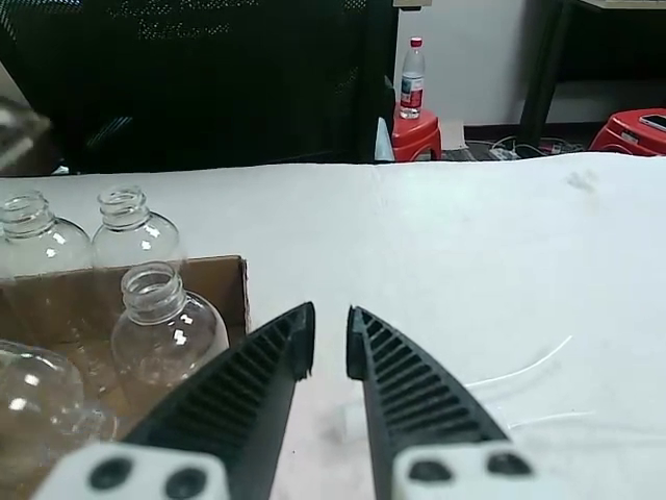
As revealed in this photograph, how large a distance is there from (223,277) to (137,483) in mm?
200

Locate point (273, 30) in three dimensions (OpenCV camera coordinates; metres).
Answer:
(-0.071, -0.227, 0.488)

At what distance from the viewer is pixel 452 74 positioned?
2.021 meters

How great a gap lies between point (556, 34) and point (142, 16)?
1823mm

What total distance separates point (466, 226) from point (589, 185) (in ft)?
0.472

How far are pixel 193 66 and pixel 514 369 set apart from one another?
0.444m

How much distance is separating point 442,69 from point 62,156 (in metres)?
1.710

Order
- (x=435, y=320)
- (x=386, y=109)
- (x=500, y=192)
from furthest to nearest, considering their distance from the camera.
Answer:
(x=386, y=109) → (x=500, y=192) → (x=435, y=320)

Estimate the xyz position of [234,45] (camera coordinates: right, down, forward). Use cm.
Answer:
(-11.3, -21.5, 49.5)

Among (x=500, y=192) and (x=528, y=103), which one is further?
(x=528, y=103)

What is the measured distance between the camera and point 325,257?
0.346 metres

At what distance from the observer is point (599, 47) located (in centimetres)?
184.8

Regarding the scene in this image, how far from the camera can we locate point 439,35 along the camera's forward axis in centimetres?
192.0

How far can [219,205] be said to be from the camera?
0.403 metres

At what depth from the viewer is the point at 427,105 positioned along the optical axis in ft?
6.889

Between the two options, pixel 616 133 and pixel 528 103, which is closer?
pixel 616 133

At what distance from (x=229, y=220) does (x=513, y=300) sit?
226 mm

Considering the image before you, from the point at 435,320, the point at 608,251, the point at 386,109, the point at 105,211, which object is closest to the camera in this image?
the point at 105,211

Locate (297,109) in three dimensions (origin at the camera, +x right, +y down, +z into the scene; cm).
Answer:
(-5.6, -17.3, 58.0)

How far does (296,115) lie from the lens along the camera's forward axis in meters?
0.586

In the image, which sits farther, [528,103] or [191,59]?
[528,103]

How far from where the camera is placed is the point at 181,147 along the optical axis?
0.595 meters

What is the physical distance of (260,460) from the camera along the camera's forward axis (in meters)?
0.092
